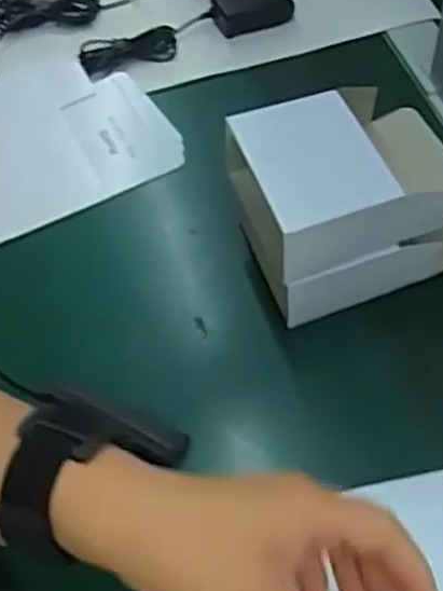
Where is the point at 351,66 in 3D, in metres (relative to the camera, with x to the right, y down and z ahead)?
(0.121, -0.212, 0.699)

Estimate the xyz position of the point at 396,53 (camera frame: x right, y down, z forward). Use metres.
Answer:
(0.161, -0.223, 0.693)

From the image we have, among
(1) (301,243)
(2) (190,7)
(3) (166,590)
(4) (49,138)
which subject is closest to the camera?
(3) (166,590)

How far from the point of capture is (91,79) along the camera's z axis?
673 mm

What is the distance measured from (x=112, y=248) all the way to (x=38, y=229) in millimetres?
61

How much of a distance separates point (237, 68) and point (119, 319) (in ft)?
0.808

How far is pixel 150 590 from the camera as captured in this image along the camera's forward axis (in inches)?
12.03

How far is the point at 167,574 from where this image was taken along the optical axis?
0.999ft

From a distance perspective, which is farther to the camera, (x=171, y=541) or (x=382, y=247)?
(x=382, y=247)

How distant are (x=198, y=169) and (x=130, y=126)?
0.230 ft

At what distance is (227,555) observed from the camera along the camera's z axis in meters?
0.301

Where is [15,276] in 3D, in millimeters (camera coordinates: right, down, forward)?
(-167, -18, 655)

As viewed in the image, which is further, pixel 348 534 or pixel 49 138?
pixel 49 138

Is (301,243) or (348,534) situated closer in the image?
(348,534)

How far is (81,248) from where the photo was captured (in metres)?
0.644

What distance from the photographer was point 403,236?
19.89 inches

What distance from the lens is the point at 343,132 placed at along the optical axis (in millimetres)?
505

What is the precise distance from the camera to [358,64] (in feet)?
2.301

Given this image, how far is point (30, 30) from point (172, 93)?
15.7cm

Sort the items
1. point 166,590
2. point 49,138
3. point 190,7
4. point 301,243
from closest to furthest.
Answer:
1. point 166,590
2. point 301,243
3. point 49,138
4. point 190,7

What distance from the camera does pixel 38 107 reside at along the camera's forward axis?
2.157ft

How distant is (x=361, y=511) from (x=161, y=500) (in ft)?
0.254

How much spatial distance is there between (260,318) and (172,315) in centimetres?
7.6
